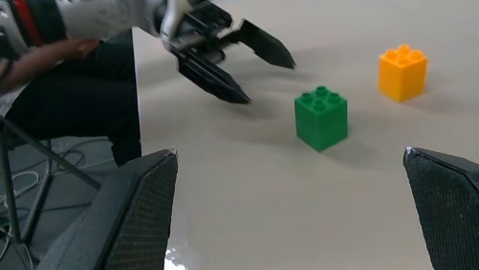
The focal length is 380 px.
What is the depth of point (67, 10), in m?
0.336
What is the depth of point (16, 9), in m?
0.324
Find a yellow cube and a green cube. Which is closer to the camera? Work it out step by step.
Yellow cube: pixel (403, 65), depth ≈ 32.4 cm
Green cube: pixel (320, 108), depth ≈ 27.9 cm
Compare the depths: 27.9 < 32.4
Closer to the camera: green cube
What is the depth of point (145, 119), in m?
0.369
